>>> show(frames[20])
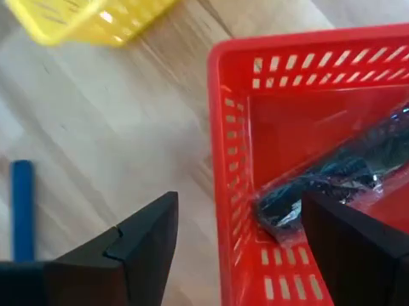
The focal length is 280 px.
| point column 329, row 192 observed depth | 14.2 cm. |
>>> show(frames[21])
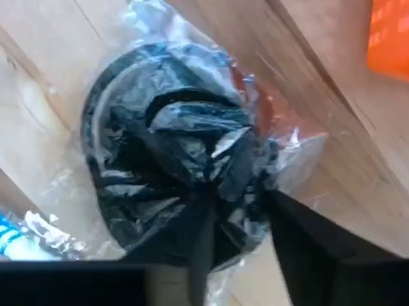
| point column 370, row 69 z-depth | 9.6 cm. |
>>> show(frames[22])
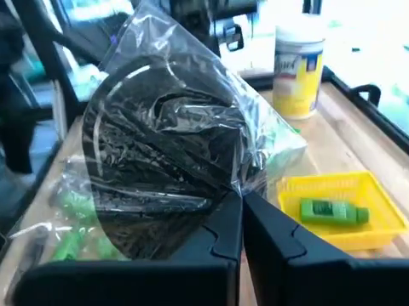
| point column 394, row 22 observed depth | 331.0 cm. |
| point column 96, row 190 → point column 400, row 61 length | 352.4 cm. |
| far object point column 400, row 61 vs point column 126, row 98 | Point column 400, row 61. |
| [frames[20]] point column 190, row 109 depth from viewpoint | 16.6 cm. |
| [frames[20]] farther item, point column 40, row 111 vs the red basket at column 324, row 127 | Point column 40, row 111. |
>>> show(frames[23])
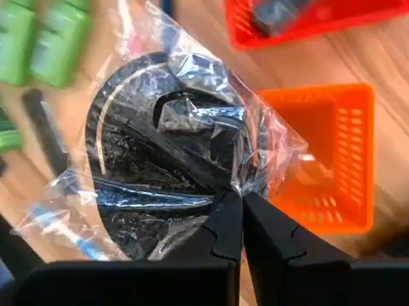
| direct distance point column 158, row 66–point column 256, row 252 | 8.4 cm. |
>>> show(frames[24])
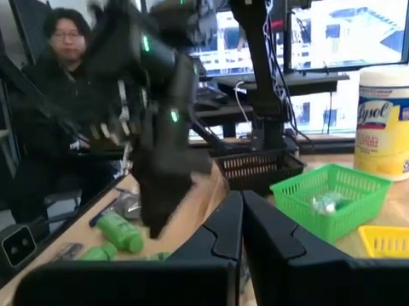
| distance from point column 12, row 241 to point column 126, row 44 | 30.8 cm. |
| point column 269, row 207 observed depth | 8.7 cm. |
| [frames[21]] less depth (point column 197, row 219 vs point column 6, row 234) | Point column 197, row 219. |
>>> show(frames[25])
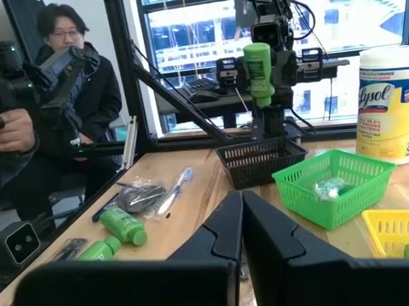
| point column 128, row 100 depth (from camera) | 72.7 cm. |
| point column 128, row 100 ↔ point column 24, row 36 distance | 205.0 cm. |
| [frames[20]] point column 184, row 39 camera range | 16.4 cm. |
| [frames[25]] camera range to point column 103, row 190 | 58.7 cm. |
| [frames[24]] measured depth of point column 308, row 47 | 324.6 cm. |
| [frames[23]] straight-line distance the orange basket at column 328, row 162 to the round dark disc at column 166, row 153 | 18.4 cm. |
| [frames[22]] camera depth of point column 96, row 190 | 12.7 cm. |
